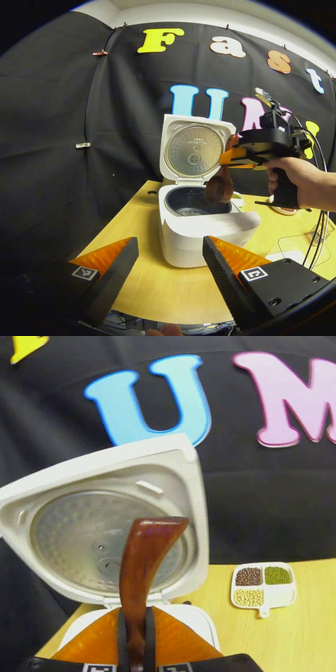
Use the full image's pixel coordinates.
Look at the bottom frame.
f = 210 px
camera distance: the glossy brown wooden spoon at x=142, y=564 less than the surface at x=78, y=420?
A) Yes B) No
A
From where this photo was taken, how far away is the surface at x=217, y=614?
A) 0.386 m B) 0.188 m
A
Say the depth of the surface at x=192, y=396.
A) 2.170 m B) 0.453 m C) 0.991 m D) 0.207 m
B
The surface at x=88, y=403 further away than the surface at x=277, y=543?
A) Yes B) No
B
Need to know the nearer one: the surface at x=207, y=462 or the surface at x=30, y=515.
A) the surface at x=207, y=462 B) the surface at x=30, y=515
B
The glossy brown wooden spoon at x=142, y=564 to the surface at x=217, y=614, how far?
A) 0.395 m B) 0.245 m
A
